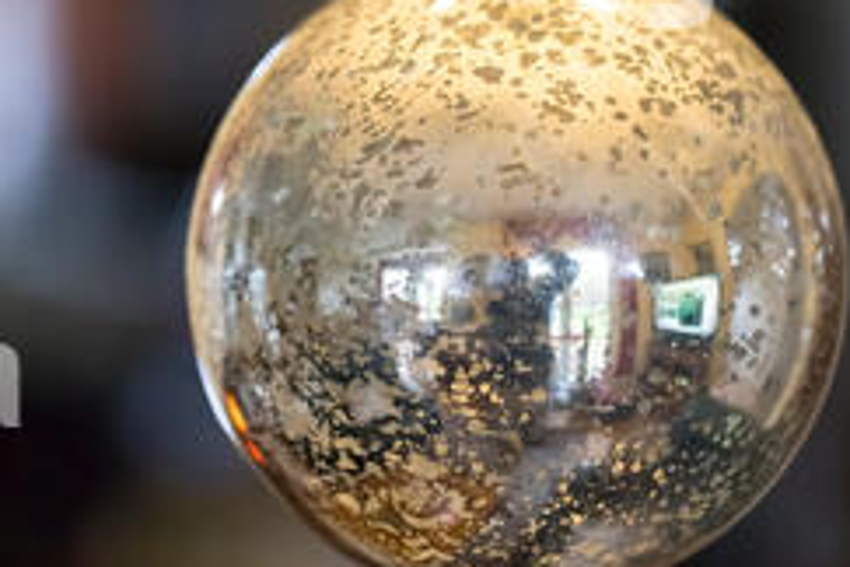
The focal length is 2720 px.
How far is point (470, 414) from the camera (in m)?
0.307
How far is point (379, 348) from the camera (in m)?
0.307
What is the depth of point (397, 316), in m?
0.307
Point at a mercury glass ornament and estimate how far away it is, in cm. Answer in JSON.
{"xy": [519, 274], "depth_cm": 30.5}
